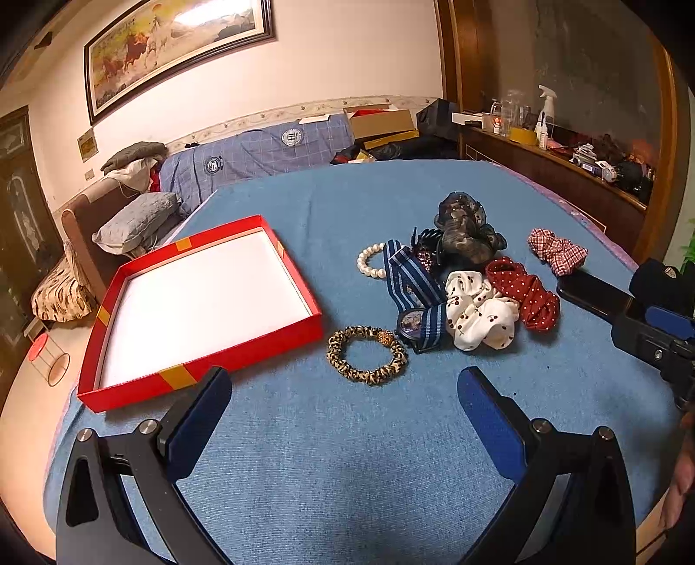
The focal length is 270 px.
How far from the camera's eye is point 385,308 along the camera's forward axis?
26.4 cm

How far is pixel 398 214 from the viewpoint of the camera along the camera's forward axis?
42.7cm

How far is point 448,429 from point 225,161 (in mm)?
1906

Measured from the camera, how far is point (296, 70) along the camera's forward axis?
1385mm

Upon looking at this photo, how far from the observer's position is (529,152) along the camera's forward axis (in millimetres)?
654

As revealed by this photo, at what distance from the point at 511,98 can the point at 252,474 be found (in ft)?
5.352

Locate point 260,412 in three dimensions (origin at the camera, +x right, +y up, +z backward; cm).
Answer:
(-6.7, -9.5, -18.6)

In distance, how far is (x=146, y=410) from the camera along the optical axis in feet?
0.590

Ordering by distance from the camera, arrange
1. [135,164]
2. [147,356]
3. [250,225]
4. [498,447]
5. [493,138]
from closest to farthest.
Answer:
1. [498,447]
2. [147,356]
3. [250,225]
4. [493,138]
5. [135,164]

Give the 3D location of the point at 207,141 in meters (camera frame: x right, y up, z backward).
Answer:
(-1.082, 1.173, -1.649)

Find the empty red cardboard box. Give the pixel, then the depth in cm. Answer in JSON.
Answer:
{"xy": [210, 311], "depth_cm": 27.3}

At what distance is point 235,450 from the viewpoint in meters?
0.160

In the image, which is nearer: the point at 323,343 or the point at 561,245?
the point at 323,343

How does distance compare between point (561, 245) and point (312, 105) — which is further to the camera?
point (312, 105)

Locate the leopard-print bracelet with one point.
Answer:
[367, 355]

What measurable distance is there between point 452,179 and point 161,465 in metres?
0.670

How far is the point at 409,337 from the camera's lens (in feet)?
0.718

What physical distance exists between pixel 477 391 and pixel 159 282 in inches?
16.12

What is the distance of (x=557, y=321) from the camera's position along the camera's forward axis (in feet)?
0.721
